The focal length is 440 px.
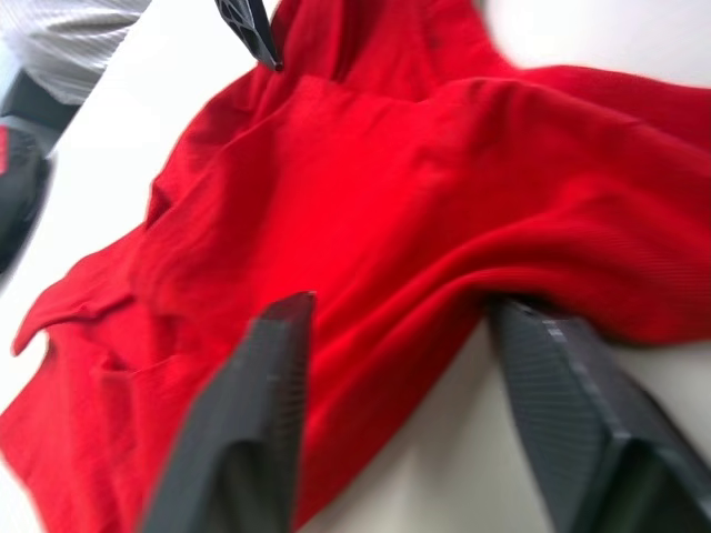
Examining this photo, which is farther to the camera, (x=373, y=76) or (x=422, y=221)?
(x=373, y=76)

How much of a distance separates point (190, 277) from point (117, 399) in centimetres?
5.0

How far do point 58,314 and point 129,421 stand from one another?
13.5 cm

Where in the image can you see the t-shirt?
[378,200]

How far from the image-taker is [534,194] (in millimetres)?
92

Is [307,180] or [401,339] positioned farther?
[307,180]

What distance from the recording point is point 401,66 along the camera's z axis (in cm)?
15.8

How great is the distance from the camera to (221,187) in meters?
0.171

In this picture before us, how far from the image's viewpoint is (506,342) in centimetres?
7.8

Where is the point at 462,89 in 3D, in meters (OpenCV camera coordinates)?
(0.028, -0.046, 0.114)

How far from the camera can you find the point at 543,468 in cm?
6.9

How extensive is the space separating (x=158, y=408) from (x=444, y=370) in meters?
0.095

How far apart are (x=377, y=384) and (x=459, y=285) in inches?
1.03

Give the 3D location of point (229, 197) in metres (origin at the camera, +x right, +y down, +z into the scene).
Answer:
(-0.049, -0.027, 0.171)

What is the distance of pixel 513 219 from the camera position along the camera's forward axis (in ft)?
0.298

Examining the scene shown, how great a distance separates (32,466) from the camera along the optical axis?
20.1 centimetres

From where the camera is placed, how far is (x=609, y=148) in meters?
0.086

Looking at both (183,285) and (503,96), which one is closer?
(503,96)
